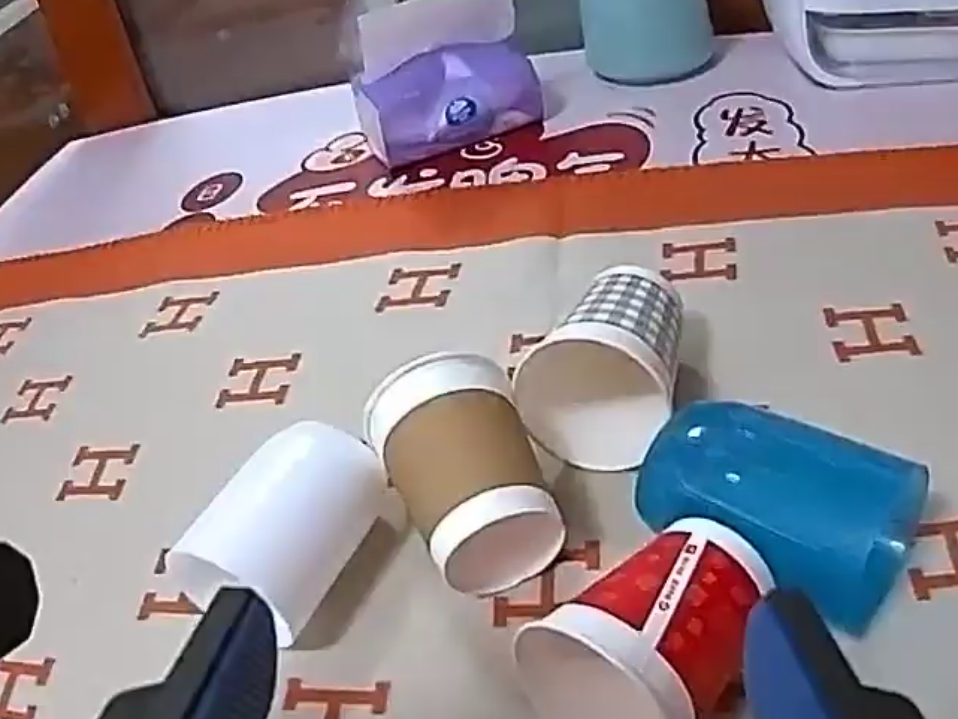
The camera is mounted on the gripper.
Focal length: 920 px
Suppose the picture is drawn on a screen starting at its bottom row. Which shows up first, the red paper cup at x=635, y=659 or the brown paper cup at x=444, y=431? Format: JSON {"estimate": "the red paper cup"}
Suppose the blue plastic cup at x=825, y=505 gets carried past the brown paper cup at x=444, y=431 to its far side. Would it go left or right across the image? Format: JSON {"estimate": "left"}
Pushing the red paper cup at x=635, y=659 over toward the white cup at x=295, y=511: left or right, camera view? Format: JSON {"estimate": "left"}
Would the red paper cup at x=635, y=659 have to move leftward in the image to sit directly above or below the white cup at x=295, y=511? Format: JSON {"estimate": "yes"}
